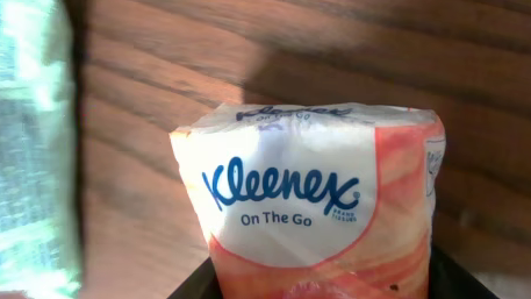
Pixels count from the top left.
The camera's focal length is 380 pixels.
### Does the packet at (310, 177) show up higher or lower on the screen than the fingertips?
Higher.

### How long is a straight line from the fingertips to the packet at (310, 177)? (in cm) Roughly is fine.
4 cm.

